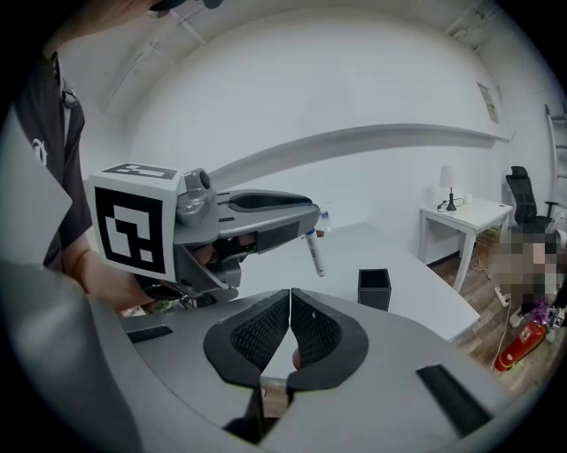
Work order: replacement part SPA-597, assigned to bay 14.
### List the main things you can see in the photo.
Two grippers, a marker, a black holder, white tables, a lamp, an office chair, a red fire extinguisher

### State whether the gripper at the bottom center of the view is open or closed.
The gripper looks closed, with its fingertips together.

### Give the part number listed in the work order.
The part number is SPA-597.

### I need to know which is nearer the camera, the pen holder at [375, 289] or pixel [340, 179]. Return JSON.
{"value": "pen holder at [375, 289]"}

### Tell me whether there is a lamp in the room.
Yes, there is a lamp on the white table in the background.

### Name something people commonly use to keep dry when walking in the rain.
An umbrella

